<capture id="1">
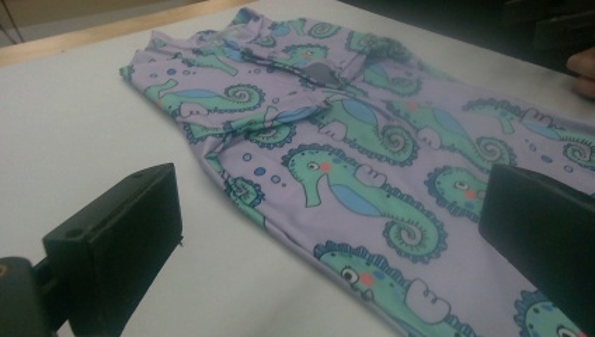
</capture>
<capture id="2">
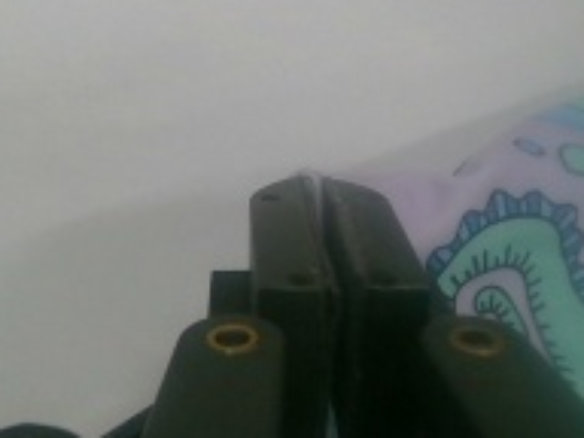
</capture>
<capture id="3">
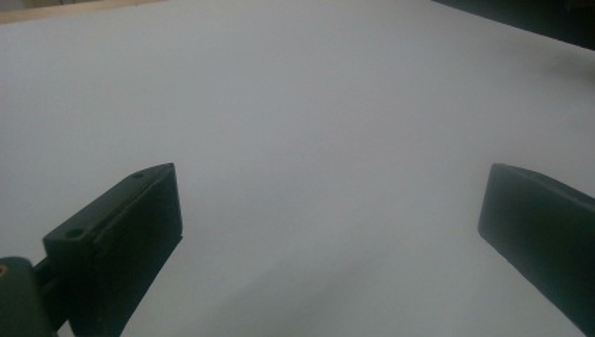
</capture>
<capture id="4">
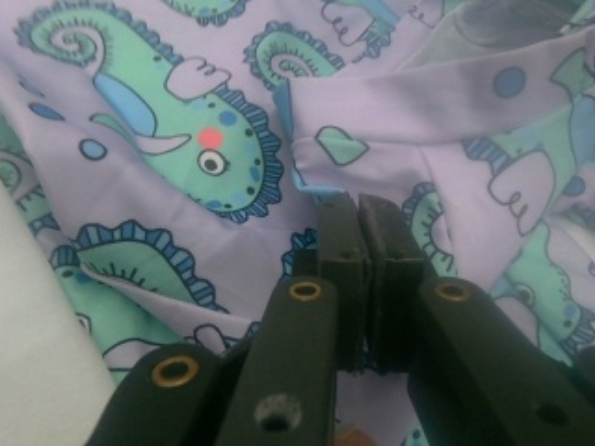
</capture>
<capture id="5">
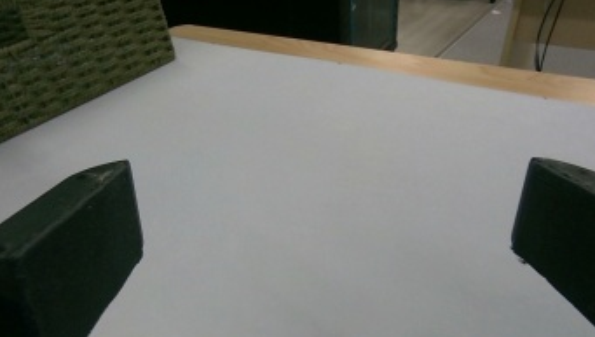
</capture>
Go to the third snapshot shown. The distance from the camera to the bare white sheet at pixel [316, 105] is twenty-three centimetres.
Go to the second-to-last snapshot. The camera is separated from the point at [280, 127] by fourteen centimetres.
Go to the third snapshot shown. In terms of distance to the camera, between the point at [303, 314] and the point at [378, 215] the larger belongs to the point at [378, 215].
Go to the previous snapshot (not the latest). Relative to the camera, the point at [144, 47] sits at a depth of sixteen centimetres.
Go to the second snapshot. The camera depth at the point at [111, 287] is thirteen centimetres.
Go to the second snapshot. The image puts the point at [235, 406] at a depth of seven centimetres.
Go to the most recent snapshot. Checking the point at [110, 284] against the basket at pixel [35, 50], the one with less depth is the point at [110, 284].
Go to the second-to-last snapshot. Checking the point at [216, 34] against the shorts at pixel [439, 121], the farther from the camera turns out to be the point at [216, 34].
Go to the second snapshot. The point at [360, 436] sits eight centimetres from the camera.
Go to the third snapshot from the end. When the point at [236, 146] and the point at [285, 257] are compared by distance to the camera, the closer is the point at [285, 257].
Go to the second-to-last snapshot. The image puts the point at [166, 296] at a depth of nine centimetres.
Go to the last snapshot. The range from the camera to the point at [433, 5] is two hundred ninety-four centimetres.
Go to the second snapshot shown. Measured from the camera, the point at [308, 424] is eight centimetres away.
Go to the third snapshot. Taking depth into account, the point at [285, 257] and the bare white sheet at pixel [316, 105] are thirteen centimetres apart.
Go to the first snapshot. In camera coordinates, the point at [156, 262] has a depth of eight centimetres.
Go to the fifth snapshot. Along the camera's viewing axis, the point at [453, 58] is two hundred nine centimetres out.
